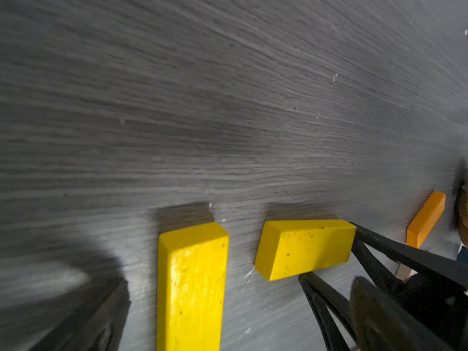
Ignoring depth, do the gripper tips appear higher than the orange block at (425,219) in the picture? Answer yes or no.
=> No.
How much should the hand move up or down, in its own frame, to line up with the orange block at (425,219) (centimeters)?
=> Down by 11.4 cm.
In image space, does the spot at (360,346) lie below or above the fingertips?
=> Below.
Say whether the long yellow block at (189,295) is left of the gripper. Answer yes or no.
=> Yes.
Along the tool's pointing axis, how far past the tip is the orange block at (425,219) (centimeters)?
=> Approximately 17.8 cm.
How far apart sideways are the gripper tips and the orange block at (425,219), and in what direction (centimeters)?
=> Right by 25.6 cm.
